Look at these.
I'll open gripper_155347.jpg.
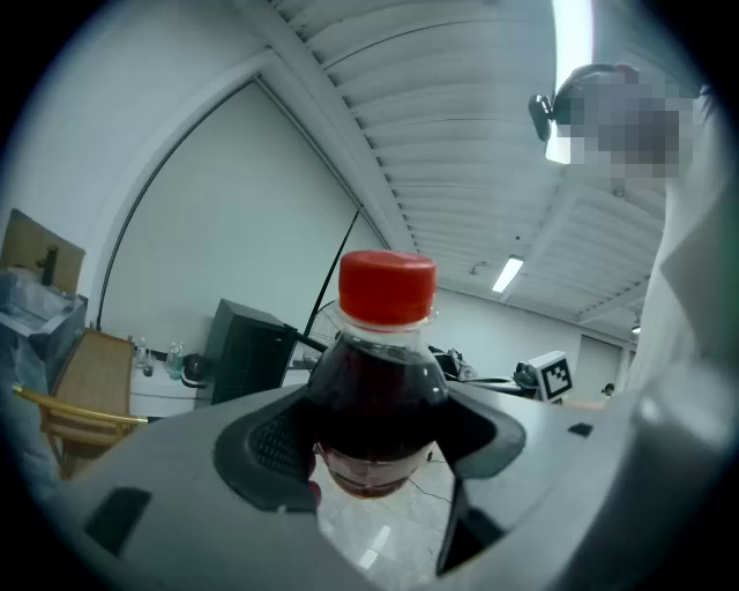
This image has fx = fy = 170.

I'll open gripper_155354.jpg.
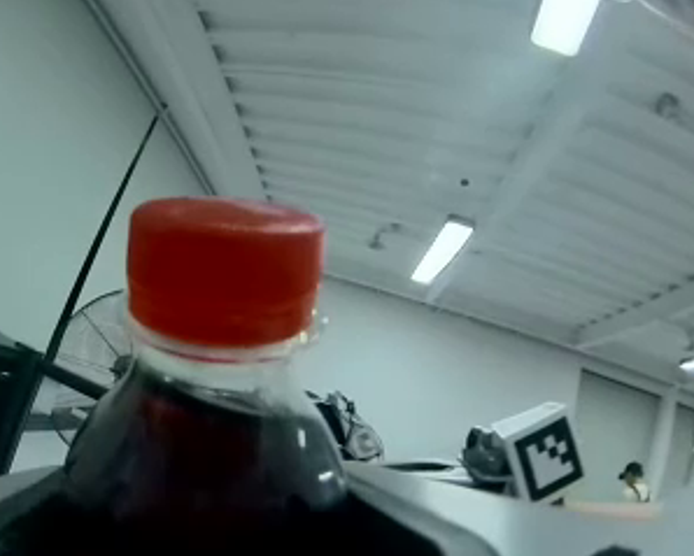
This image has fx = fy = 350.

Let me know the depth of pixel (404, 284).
around 172.9 in
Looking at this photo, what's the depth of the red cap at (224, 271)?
around 2.5 in
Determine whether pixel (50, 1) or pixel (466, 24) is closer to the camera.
pixel (50, 1)
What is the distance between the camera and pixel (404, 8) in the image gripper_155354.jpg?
around 60.9 in
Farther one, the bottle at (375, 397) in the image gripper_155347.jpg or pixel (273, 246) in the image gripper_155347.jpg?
pixel (273, 246) in the image gripper_155347.jpg
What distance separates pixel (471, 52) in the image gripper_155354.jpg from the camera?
around 67.3 in
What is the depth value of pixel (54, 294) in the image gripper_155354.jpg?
around 52.8 in
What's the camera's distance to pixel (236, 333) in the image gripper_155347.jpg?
around 29.6 in
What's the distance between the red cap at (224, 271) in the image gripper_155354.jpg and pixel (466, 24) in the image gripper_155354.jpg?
around 79.5 in
